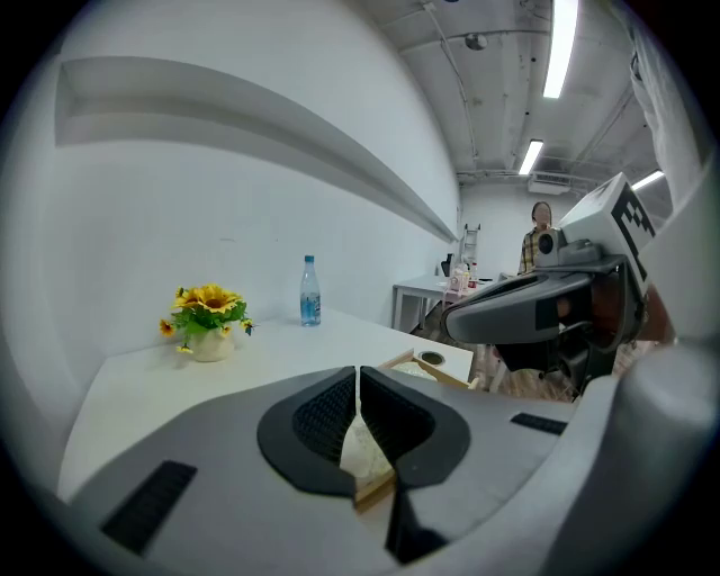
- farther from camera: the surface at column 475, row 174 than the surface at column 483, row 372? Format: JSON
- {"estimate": true}
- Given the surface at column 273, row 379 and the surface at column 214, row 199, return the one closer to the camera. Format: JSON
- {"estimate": "surface at column 273, row 379"}
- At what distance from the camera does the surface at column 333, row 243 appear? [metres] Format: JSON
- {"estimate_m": 0.773}
